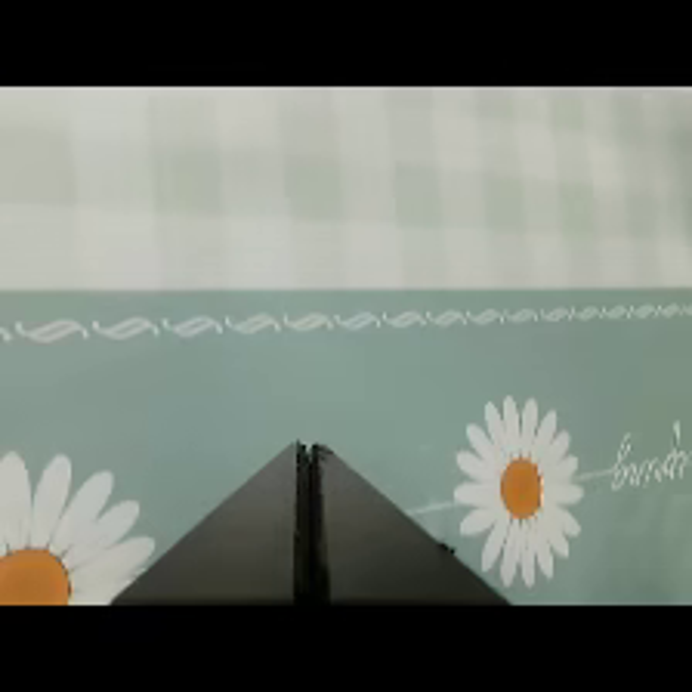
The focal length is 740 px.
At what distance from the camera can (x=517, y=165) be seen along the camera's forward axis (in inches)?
20.66

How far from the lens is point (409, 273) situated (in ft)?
1.511

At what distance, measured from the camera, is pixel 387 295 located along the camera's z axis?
0.450 metres

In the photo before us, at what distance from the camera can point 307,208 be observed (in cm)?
42.5

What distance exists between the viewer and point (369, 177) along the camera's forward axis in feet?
1.480

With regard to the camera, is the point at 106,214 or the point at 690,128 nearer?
the point at 106,214

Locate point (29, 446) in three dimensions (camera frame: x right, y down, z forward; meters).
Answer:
(-0.130, 0.039, 0.329)

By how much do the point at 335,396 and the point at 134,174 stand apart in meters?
0.160

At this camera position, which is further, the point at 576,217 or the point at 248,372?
the point at 576,217

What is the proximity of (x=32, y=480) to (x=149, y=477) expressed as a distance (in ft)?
0.176

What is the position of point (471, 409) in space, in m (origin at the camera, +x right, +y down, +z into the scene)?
(0.095, 0.033, 0.476)

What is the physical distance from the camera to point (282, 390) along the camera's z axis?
0.403 m

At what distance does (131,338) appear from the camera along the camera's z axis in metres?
0.361

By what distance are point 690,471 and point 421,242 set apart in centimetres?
31.0

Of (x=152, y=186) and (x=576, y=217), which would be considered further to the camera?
(x=576, y=217)

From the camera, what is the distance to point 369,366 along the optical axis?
437 mm

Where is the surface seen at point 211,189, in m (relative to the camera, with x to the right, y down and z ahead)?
(-0.059, -0.089, 0.393)

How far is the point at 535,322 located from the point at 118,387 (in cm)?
29.8

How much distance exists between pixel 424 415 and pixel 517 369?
0.292 ft

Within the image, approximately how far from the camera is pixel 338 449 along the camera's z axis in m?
0.417

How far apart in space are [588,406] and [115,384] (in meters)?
0.345
